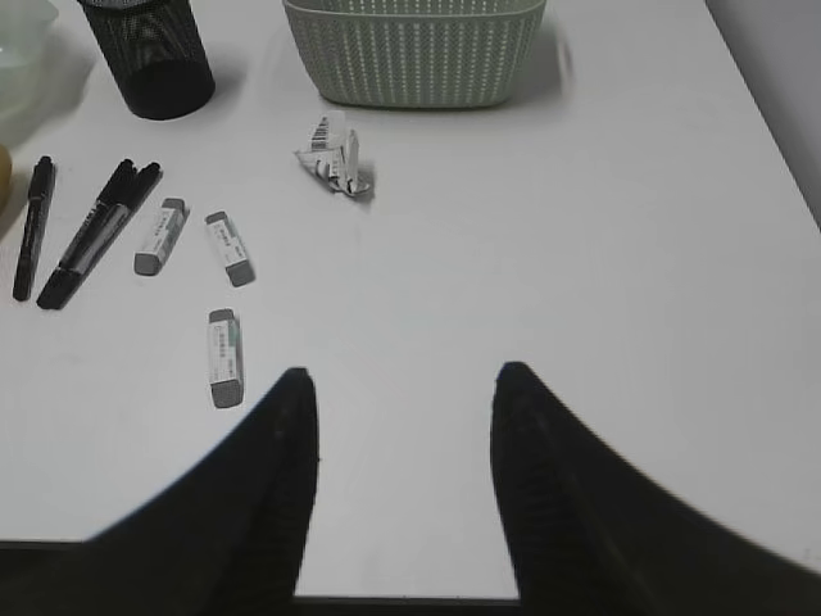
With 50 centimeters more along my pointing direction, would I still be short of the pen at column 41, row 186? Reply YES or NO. NO
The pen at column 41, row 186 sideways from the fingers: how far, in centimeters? 25.6 centimeters to the left
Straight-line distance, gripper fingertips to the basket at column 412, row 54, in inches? 15.3 inches
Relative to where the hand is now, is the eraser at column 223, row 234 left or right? left
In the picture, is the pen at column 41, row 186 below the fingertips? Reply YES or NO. NO
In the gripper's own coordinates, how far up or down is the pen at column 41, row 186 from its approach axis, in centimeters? 5.1 centimeters down
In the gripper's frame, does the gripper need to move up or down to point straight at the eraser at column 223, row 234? down
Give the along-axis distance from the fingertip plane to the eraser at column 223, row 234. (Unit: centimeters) 30.2 centimeters
